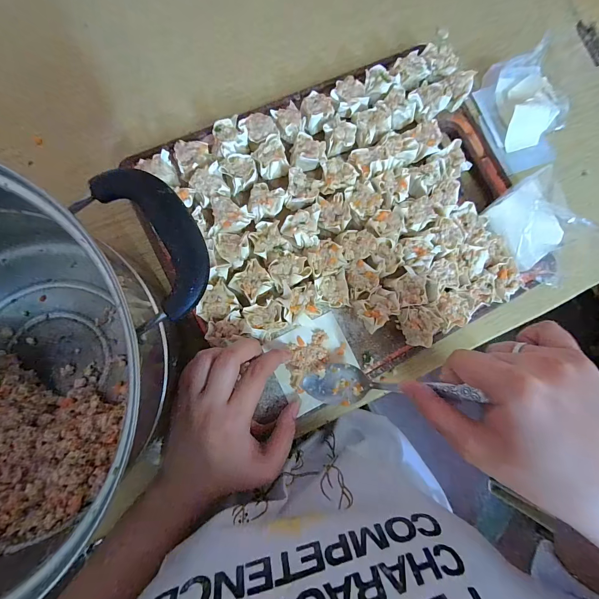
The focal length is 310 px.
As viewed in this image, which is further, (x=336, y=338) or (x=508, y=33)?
(x=508, y=33)

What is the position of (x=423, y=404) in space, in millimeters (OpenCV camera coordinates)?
(87, 74, 214)

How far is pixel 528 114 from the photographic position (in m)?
0.344

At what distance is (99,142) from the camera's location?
31.3 centimetres

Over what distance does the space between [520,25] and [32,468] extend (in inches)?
27.15

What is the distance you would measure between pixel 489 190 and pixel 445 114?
9.9cm

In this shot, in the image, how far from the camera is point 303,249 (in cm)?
30.7

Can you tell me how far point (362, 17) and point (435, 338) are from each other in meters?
0.387

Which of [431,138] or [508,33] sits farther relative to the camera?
[508,33]

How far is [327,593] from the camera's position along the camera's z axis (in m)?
0.182

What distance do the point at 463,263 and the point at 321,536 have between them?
26.5cm

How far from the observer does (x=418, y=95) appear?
32.3cm

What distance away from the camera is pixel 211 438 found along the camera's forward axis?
0.764ft

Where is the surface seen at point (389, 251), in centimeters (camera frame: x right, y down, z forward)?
(8.8, -4.7, 29.8)

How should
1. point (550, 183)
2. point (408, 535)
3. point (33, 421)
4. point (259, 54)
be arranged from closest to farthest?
point (408, 535), point (33, 421), point (550, 183), point (259, 54)

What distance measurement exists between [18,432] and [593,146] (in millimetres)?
671

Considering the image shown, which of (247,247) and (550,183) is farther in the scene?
(550,183)

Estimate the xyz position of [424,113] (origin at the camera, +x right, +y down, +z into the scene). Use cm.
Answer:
(13.4, -19.9, 32.8)

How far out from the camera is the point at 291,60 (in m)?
0.355

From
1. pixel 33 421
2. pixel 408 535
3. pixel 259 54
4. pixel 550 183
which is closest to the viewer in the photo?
pixel 408 535

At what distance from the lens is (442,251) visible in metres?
0.307

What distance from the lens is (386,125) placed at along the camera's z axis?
1.026 feet

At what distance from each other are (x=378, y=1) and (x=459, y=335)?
1.343ft
